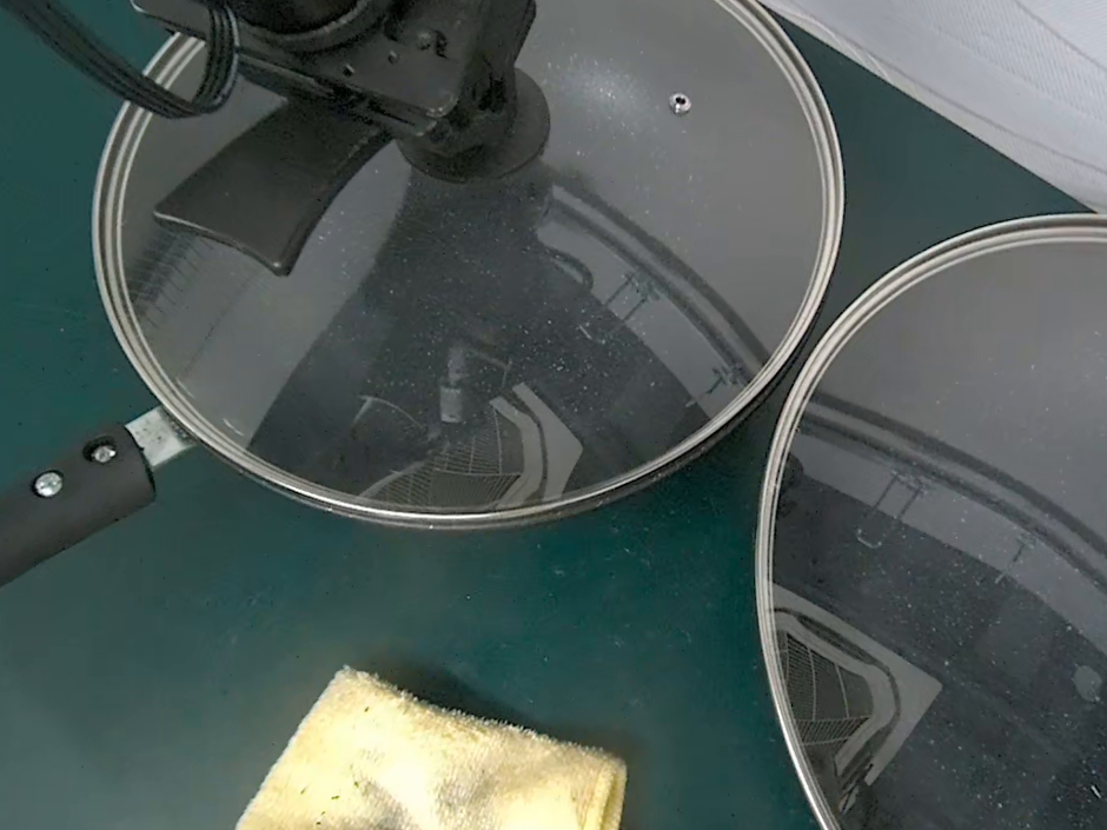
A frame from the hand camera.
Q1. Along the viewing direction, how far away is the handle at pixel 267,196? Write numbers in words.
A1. twenty-three centimetres

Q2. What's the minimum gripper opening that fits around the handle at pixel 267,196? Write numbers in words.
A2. five centimetres

